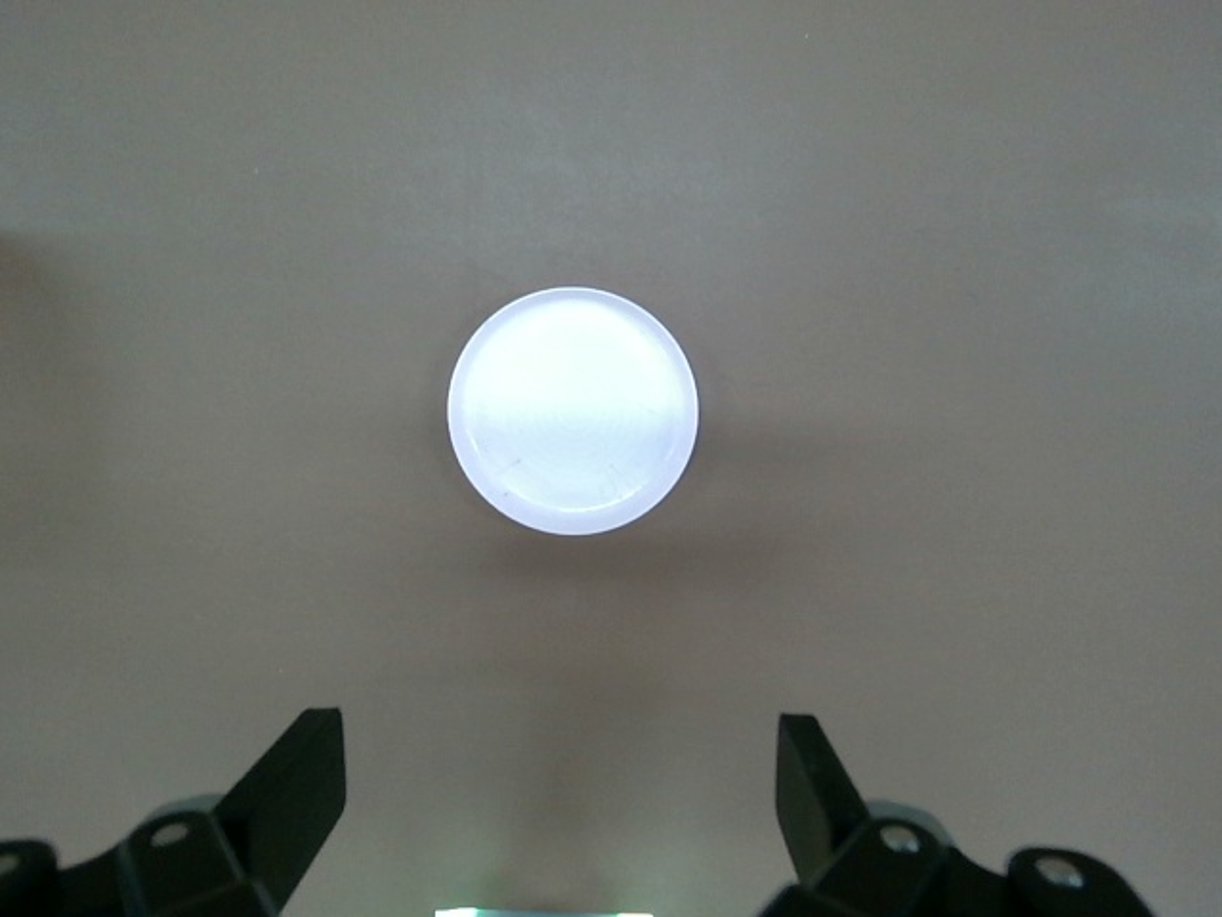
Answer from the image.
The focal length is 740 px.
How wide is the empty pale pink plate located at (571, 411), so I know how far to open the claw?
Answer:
That'd be about 183 mm.
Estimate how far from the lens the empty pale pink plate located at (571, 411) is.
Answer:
About 552 mm from the camera.
